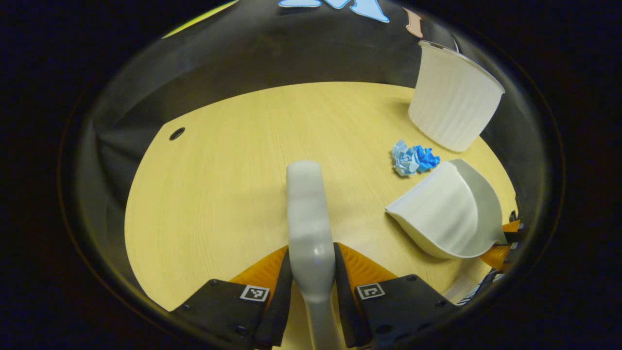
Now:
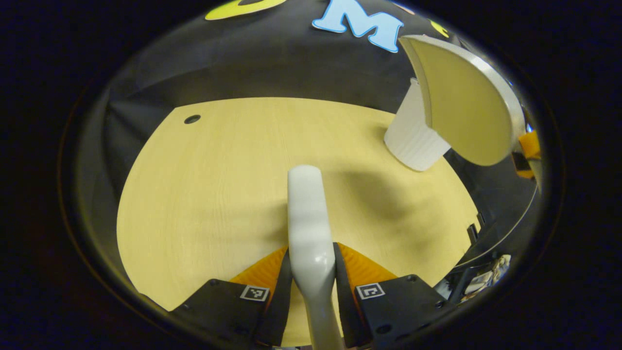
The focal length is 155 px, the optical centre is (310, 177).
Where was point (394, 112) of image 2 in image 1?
[412, 85]
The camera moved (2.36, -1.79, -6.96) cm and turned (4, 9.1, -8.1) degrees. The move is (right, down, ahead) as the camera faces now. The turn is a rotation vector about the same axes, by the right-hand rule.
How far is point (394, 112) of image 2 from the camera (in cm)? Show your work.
Match in image 1: (412, 85)
Lens distortion: too large to triangulate
Estimated depth ≈ 60.6 cm
